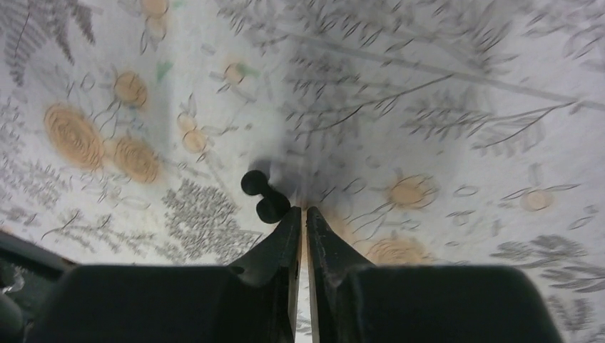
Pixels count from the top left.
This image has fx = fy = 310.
- What's the z-distance of the spot at x=387, y=143 from the camera, in cm? Number only.
= 12.6
- Could you estimate how far the spot at x=323, y=16 is from the camera, in cm? Number only.
= 11.1
- Taking depth into account, what's the distance between the spot at x=482, y=274 and the spot at x=441, y=233, in cm? Number only.
= 11.4
- From where this photo was taken, how far away is the spot at x=482, y=274, in cm? Number only.
= 3.3
- Which one's further back, the spot at x=407, y=91 or the spot at x=252, y=218?
= spot at x=252, y=218
- Find the depth of the spot at x=247, y=266. (in cm) Number only.
= 7.8
- how about the spot at x=441, y=233, is it farther than 6cm from the camera
= Yes.
